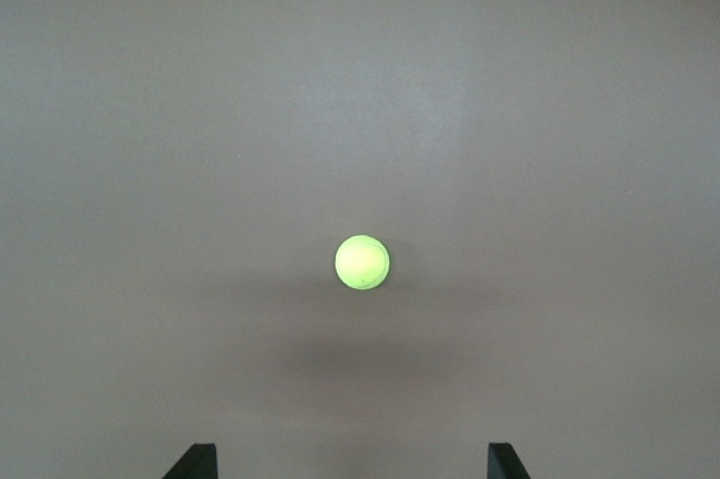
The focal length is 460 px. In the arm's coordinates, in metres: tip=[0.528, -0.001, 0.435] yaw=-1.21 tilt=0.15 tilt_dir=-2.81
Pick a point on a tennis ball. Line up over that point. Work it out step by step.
Tennis ball: at (362, 259)
Spot straight below the gripper: (375, 253)
Gap right in the image ≈ -0.015 m
Gap up in the image ≈ -0.006 m
Image right, in the arm's axes = (cos(yaw), sin(yaw)) = (cos(-1.21), sin(-1.21)) = (0.353, -0.936)
Image up, in the arm's axes = (-sin(yaw), cos(yaw)) = (0.936, 0.353)
Move = gap right · image right + gap up · image up = -0.015 · (0.353, -0.936) + (-0.006) · (0.936, 0.353) = (-0.011, 0.012) m
New position = tip + move = (0.528, -0.001) + (-0.011, 0.012) = (0.517, 0.011) m
Length of the move = √((-0.011)² + 0.012²) = 0.016 m
Lined up to begin with (within 0.02 m)? 0.016 < 0.02, so yes
